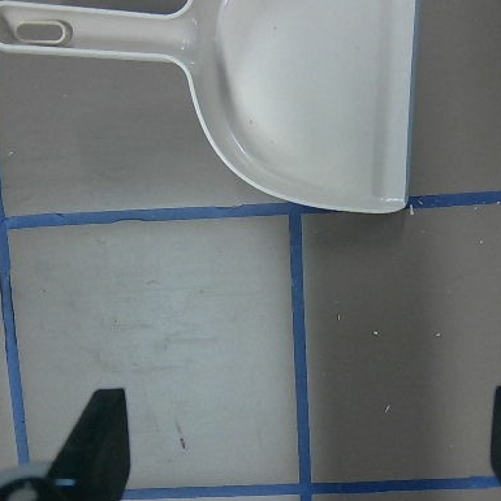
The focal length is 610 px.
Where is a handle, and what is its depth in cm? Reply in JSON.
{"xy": [17, 26], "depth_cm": 39.1}
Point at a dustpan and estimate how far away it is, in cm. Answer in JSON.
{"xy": [292, 33], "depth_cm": 46.5}
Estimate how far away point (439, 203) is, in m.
0.479
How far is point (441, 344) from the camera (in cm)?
49.5
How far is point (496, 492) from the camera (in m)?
0.512
